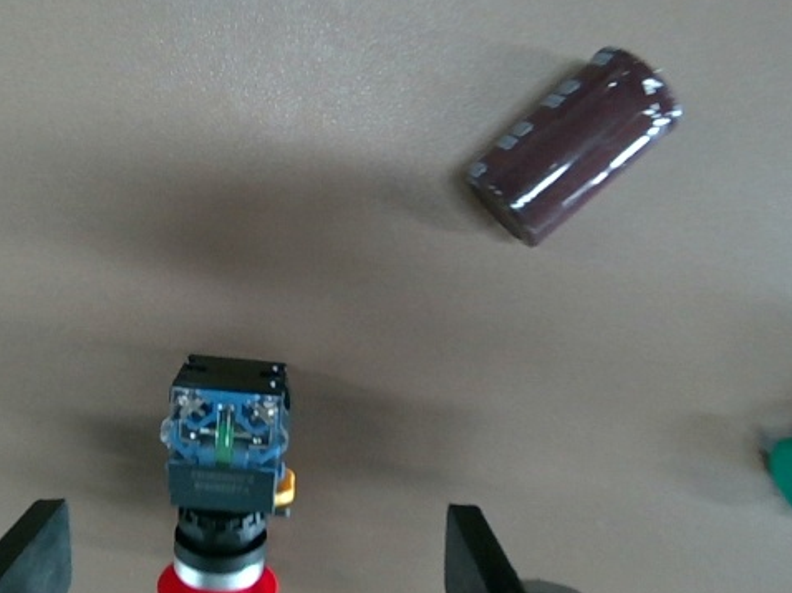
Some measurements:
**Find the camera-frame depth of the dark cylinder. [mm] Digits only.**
170

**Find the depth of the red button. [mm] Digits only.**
192

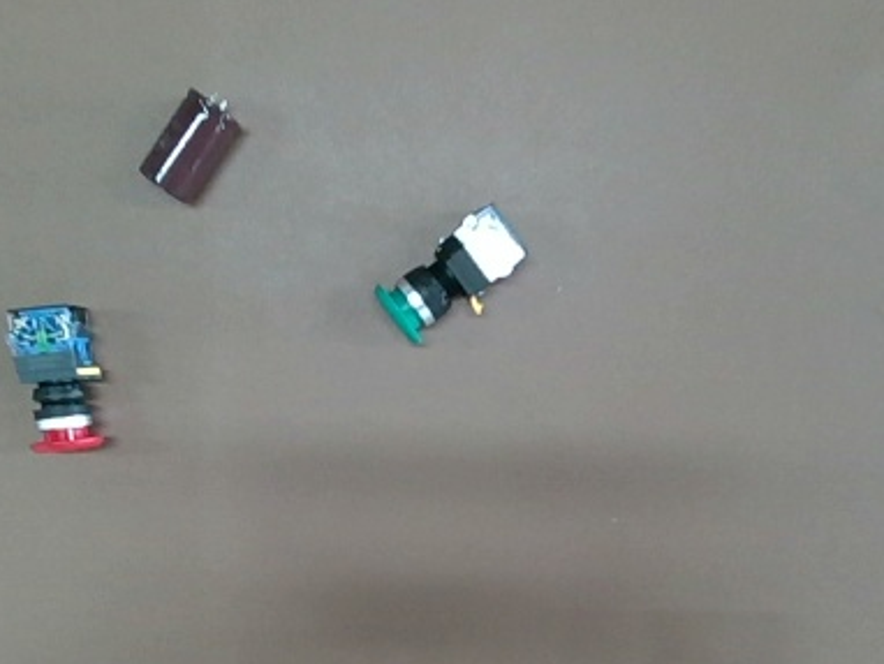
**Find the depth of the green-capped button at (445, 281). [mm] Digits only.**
475

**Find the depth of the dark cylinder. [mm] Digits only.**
461

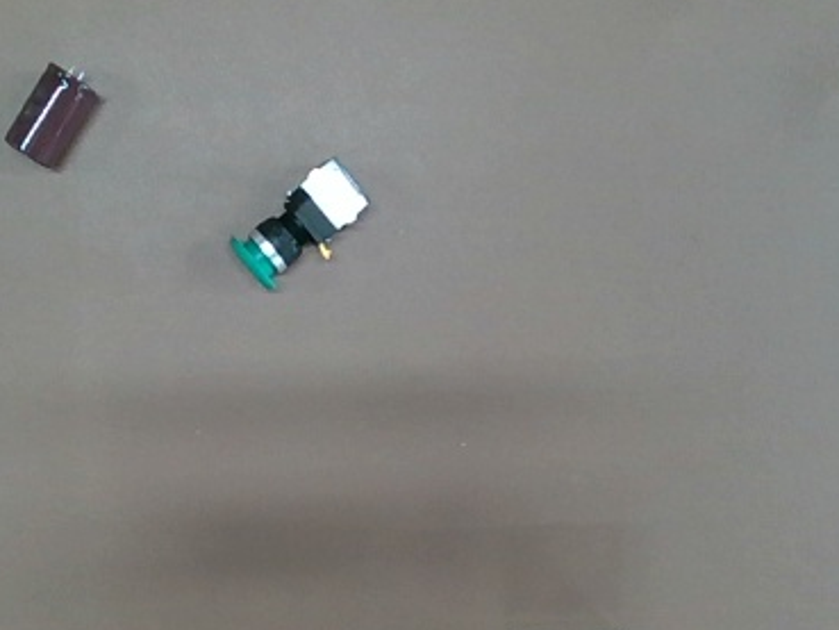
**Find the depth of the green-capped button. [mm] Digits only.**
503

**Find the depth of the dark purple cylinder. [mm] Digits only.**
487

